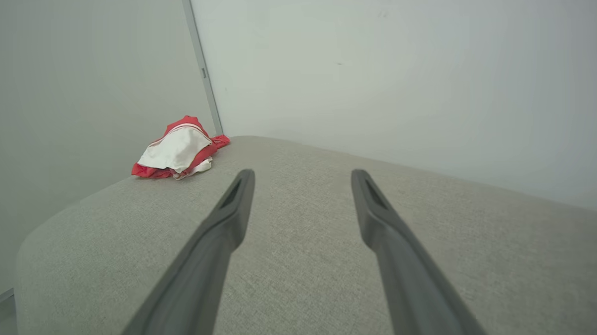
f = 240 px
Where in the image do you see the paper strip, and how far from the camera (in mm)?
not in frame

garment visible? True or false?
true

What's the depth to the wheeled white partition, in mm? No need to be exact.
not in the image

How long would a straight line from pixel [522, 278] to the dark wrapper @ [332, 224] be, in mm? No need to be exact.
not in view

